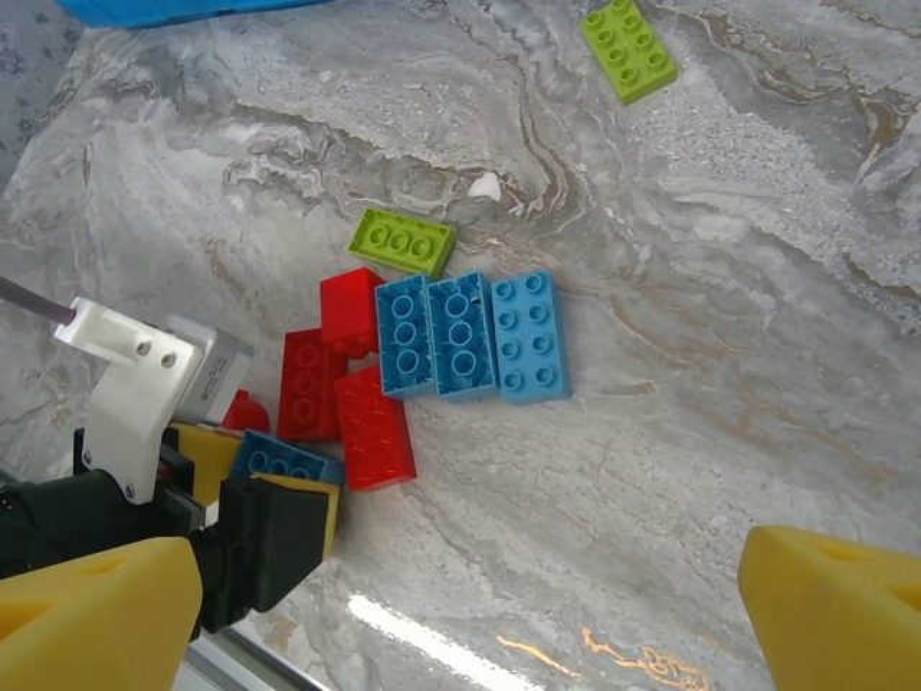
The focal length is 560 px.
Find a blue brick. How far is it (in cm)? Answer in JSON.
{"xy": [525, 301], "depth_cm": 28.7}
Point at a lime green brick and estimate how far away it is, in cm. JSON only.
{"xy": [413, 245], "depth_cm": 33.1}
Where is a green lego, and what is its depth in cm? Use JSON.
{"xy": [638, 64], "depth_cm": 30.9}
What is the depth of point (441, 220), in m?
0.343
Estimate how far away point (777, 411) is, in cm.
24.6
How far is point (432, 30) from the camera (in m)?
0.390
